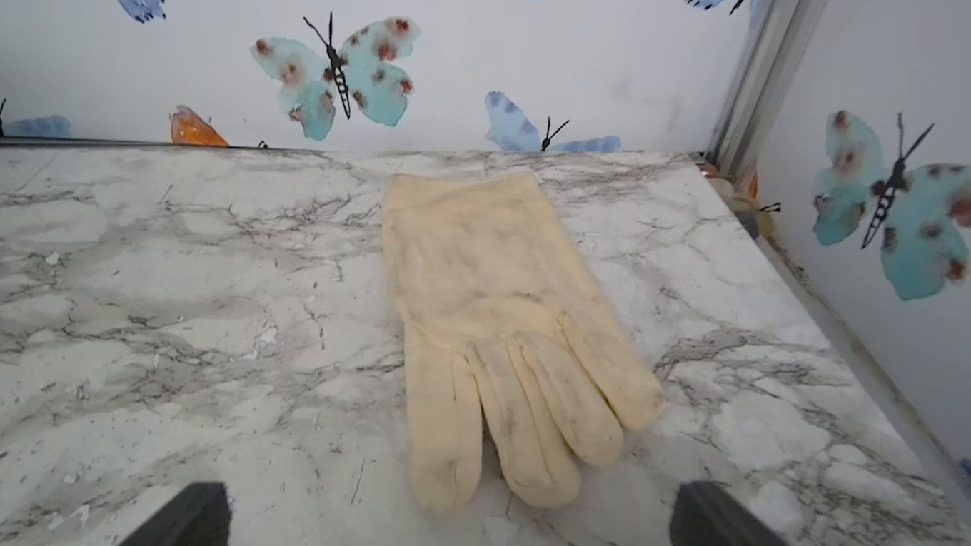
L/R of the cream glove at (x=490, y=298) w.r.t. gripper	right
the cream glove forward separation from the fingertips along the gripper's axis (cm)	18.8
